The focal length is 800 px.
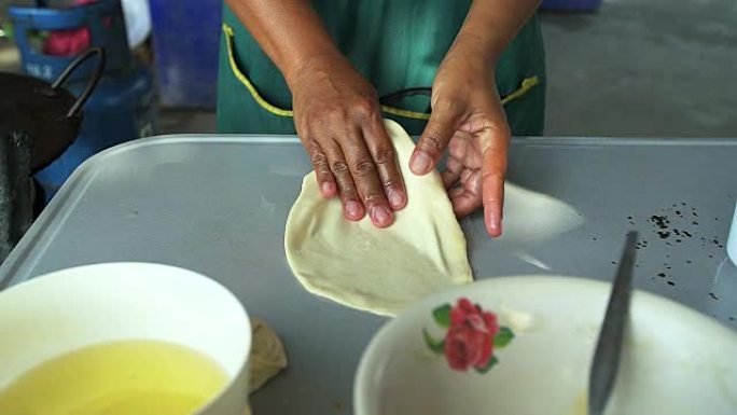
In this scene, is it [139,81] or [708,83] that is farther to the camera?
[708,83]

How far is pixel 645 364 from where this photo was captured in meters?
0.44

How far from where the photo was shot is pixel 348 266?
26.0 inches

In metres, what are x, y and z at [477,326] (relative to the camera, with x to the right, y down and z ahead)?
(0.06, 0.07, 0.44)

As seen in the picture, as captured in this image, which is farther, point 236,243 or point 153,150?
point 153,150

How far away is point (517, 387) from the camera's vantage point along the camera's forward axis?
1.49 ft

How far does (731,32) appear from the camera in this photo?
305 centimetres

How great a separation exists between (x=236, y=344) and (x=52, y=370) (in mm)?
112

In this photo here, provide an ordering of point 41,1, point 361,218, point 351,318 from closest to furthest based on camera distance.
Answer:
point 351,318
point 361,218
point 41,1

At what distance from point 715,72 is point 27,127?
232 centimetres

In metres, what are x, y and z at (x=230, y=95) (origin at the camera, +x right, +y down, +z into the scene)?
(-0.17, -0.14, 0.98)

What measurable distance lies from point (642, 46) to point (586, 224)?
2.46 m

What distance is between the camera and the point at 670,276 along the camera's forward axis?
64 centimetres

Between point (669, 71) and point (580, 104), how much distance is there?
1.47 ft

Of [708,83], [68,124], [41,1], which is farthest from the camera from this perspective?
[708,83]

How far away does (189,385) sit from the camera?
0.44 m

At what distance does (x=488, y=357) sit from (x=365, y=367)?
91 mm

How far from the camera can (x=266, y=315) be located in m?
0.59

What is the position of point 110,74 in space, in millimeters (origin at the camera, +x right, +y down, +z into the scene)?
(-558, -287, 1739)

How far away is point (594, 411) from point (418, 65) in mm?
592

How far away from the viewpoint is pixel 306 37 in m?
0.80

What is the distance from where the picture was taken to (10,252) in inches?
28.0

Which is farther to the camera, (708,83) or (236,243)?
(708,83)
